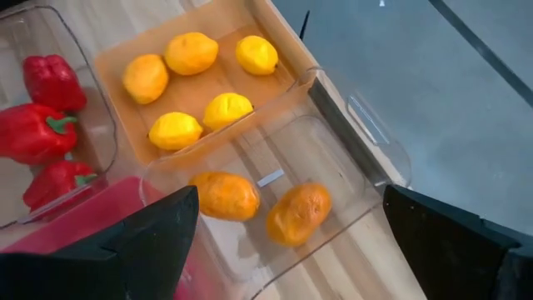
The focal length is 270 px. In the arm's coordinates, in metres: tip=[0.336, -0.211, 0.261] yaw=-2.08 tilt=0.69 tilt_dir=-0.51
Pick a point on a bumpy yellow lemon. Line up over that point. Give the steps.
Bumpy yellow lemon: at (191, 51)
Spot straight below the gripper: (281, 227)
Gap right in the image ≈ -0.125 m
Gap up in the image ≈ 0.243 m
Image right, in the arm's axes = (cos(yaw), sin(yaw)) = (cos(-2.08), sin(-2.08)) = (-0.487, -0.873)
Image up, in the arm's axes = (-sin(yaw), cos(yaw)) = (0.873, -0.487)
Move = gap right × image right + gap up × image up = -0.125 × (-0.487, -0.873) + 0.243 × (0.873, -0.487) = (0.273, -0.009) m
Target = tip + move = (0.336, -0.211) + (0.273, -0.009) = (0.609, -0.220) m
Length of the move = √(0.273² + (-0.009)²) = 0.273 m
Lined up before moving (within 0.02 m)? 0.273 ≥ 0.02, so no
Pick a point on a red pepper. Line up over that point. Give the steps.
Red pepper: at (51, 79)
Spot straight below the gripper: (281, 227)
Gap right in the image ≈ -0.294 m
Gap up in the image ≈ 0.180 m
Image right, in the arm's axes = (cos(yaw), sin(yaw)) = (cos(-2.08), sin(-2.08)) = (-0.487, -0.873)
Image up, in the arm's axes = (-sin(yaw), cos(yaw)) = (0.873, -0.487)
Move = gap right × image right + gap up × image up = -0.294 × (-0.487, -0.873) + 0.180 × (0.873, -0.487) = (0.300, 0.169) m
Target = tip + move = (0.336, -0.211) + (0.300, 0.169) = (0.636, -0.042) m
Length of the move = √(0.300² + 0.169²) = 0.344 m
Lined up before moving (within 0.02 m)? 0.344 ≥ 0.02, so no
